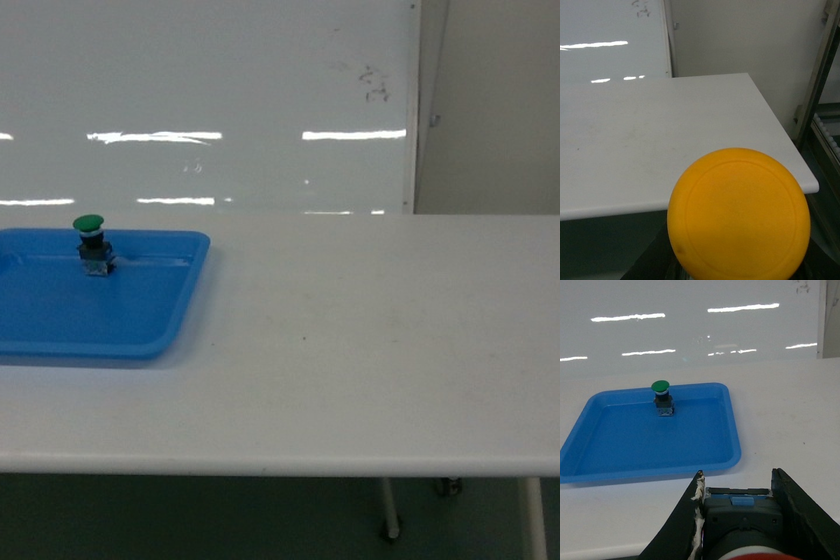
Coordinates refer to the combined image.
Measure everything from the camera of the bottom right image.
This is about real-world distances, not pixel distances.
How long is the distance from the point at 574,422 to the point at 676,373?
0.296 m

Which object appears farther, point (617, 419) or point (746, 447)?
point (617, 419)

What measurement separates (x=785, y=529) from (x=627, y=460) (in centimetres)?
41.6

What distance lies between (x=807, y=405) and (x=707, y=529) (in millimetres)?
532

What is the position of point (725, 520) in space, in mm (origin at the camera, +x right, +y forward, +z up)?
(9, 80, -35)

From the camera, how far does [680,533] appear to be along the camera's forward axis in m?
0.065

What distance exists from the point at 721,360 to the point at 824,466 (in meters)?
0.446

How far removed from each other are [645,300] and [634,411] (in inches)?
12.71

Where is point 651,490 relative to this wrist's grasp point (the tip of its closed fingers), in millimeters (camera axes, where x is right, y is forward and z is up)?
(-99, 308, -96)

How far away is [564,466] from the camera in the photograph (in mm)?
439

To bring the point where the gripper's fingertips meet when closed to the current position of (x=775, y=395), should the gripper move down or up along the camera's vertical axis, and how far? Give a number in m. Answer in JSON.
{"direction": "up", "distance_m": 0.088}

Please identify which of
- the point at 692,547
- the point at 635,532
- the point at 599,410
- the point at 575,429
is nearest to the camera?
the point at 692,547

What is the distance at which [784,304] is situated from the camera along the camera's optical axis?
681 mm

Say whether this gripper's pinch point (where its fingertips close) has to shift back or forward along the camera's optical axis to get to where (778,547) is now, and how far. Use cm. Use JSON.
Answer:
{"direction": "back", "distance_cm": 2.8}

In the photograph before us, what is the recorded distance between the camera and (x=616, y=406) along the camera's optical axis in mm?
596

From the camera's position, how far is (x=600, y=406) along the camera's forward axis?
1.925 ft

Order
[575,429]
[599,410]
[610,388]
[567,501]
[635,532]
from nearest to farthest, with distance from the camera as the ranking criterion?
[635,532] → [567,501] → [575,429] → [599,410] → [610,388]

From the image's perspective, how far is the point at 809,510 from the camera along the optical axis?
0.224ft

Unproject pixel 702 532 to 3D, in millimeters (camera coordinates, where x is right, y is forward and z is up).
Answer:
(1, 79, -38)

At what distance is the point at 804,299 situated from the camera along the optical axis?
67.9 cm

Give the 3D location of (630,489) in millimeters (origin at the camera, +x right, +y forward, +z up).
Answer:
(-119, 413, -121)

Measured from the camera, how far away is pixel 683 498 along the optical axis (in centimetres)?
7.7

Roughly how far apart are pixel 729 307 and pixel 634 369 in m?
0.334

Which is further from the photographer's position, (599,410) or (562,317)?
(562,317)

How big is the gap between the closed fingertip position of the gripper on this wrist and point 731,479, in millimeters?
317

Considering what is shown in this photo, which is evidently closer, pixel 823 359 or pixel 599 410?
pixel 599 410

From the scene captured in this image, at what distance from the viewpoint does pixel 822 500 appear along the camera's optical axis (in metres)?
0.361
